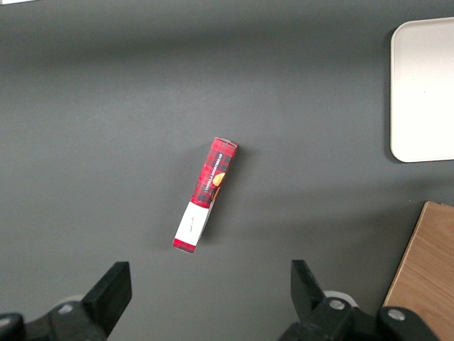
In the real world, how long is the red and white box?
0.222 meters
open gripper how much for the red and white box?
0.042 meters
